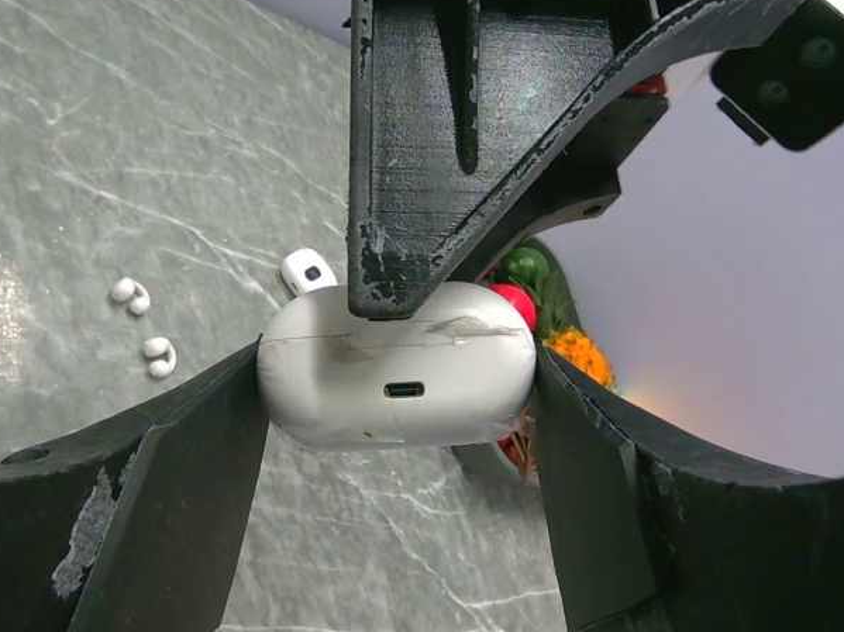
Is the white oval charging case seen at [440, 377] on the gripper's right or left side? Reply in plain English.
To grasp the white oval charging case, the jaws have to slide right.
